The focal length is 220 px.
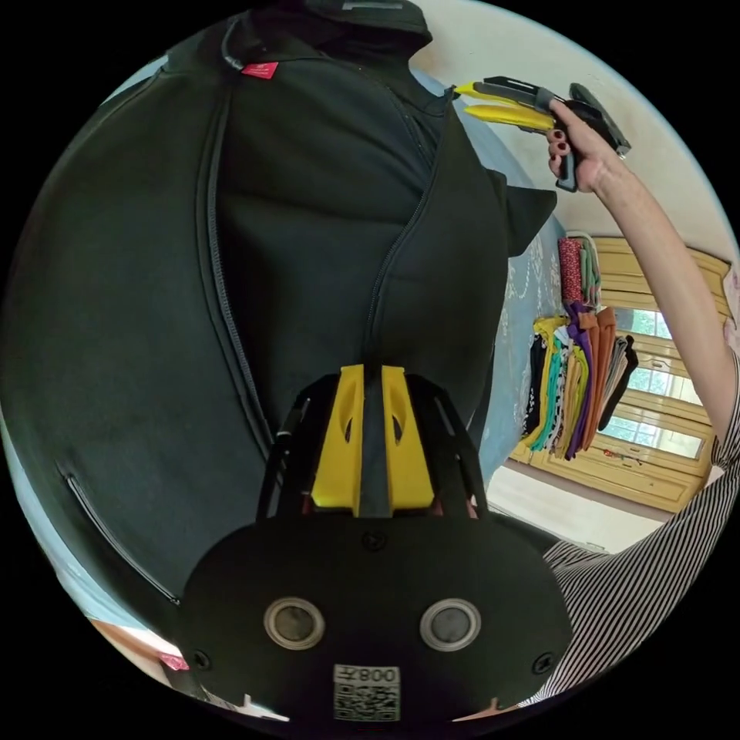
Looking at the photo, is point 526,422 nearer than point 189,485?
No

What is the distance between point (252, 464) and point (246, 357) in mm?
73

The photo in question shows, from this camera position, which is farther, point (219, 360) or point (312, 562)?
point (219, 360)

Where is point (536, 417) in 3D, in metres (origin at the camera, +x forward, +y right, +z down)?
(0.482, 0.442, 0.109)

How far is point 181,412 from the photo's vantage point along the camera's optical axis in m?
0.10

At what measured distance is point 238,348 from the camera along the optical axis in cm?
11.4

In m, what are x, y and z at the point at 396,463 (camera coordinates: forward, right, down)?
(0.074, 0.009, 0.031)

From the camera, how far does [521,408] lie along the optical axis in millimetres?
477

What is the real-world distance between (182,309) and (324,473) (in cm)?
11.5

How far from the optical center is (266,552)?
0.04 meters

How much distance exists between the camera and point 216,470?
0.381 feet

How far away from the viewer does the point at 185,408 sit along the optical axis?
101 millimetres

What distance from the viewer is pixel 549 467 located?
4.072 ft

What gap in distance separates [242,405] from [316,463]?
0.262ft

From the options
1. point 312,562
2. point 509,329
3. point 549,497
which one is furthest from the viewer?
point 549,497

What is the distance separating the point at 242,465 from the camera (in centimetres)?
12.7

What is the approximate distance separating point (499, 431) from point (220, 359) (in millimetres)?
474
